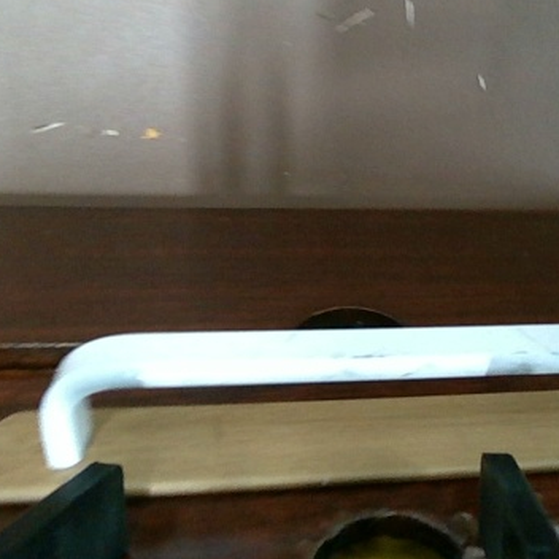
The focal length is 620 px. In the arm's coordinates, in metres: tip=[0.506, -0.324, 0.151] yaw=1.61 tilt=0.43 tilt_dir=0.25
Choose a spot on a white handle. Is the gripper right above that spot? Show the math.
White handle: pixel (359, 364)
Spot straight below the gripper: (284, 210)
Gap right in the picture ≈ 0.016 m
Gap up in the picture ≈ 0.034 m (measured parallel to the ground, though from here the point appears below the landing spot)
Picture right, in the arm's axes = (cos(yaw), sin(yaw)) = (cos(1.61), sin(1.61)) = (-0.039, 0.999)
Picture up, in the arm's axes = (-sin(yaw), cos(yaw)) = (-0.999, -0.039)
Move = gap right × picture right + gap up × picture up = 0.016 × (-0.039, 0.999) + 0.034 × (-0.999, -0.039) = (-0.035, 0.015) m
Goal = tip + move = (0.506, -0.324) + (-0.035, 0.015) = (0.471, -0.309) m
Distance to move = √((-0.035)² + 0.015²) = 0.038 m
Lined up (within 0.02 m)? 0.038 ≥ 0.02, so no
